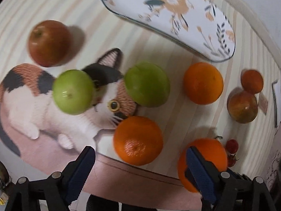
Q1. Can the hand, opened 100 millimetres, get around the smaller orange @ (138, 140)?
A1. Yes

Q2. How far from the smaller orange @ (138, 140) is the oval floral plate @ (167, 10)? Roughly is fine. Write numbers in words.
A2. Two hundred thirty-three millimetres

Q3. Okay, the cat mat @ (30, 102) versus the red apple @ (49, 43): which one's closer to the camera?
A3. The red apple

